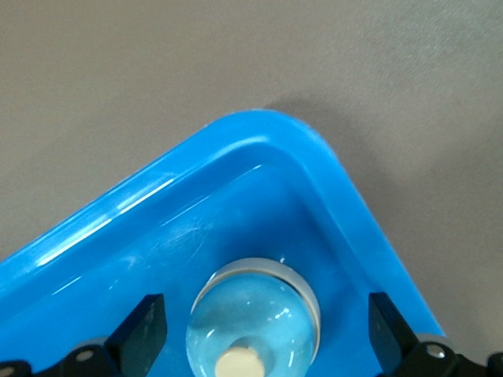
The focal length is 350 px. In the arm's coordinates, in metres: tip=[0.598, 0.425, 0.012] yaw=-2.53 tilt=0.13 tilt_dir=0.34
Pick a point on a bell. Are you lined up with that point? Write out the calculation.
Bell: at (254, 321)
Spot straight below the gripper: (266, 299)
Gap right in the picture ≈ -0.001 m
Gap up in the picture ≈ 0.000 m
Picture right, in the arm's axes = (cos(yaw), sin(yaw)) = (cos(-2.53), sin(-2.53)) = (-0.819, -0.574)
Picture up, in the arm's axes = (-sin(yaw), cos(yaw)) = (0.574, -0.819)
Move = gap right × picture right + gap up × picture up = -0.001 × (-0.819, -0.574) + 0.000 × (0.574, -0.819) = (0.001, 0.001) m
Target = tip + move = (0.598, 0.425) + (0.001, 0.001) = (0.599, 0.426) m
Distance to move = √(0.001² + 0.001²) = 0.001 m
Lined up (within 0.02 m)? 0.001 < 0.02, so yes
